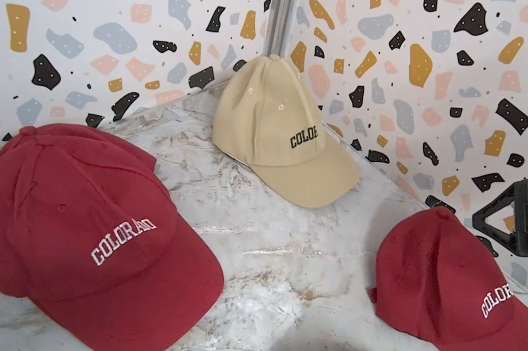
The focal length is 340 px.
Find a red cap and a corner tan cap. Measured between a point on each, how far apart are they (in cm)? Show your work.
Red cap: at (79, 238), depth ~ 32.0 cm
Corner tan cap: at (269, 132), depth ~ 50.7 cm
Difference in the image plane ~ 21.5 cm
Depth difference = 50.7 - 32.0 = 18.7 cm
Straight-line distance = sqrt(difference in the image plane**2 + depth difference**2) = sqrt(21.5**2 + 18.7**2) = 28.5 cm
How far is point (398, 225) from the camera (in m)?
0.466
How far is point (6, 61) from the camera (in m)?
0.377
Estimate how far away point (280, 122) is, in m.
0.508
